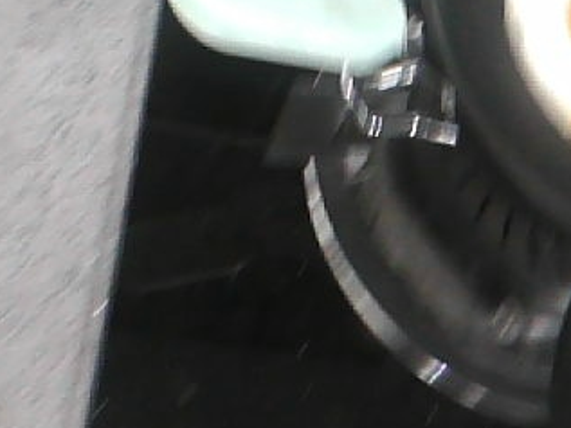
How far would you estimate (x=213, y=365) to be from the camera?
28.6 cm

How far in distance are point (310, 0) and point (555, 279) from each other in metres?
0.133

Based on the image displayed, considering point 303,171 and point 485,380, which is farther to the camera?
point 303,171

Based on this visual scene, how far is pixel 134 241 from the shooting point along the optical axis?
0.295m

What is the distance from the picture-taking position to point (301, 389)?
0.950ft

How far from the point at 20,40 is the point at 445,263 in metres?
0.169

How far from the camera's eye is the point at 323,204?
0.991 feet

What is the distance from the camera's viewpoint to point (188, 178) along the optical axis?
307 mm

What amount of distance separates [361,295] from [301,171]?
0.170 ft

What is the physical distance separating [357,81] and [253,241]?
0.074 m

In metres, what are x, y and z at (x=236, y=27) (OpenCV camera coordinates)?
(-0.011, -0.043, 0.202)

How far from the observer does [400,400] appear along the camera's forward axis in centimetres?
29.6

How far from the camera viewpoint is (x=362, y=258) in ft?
0.980

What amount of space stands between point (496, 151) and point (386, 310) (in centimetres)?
7.9

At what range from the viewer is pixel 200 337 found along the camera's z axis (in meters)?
0.288

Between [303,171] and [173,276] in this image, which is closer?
[173,276]

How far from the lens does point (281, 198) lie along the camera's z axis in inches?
12.32

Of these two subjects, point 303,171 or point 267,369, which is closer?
point 267,369

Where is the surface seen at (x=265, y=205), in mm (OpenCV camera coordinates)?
(-7, -3, 310)

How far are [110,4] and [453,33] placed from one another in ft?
0.445

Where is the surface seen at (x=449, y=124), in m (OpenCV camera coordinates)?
(0.048, -0.026, 0.257)
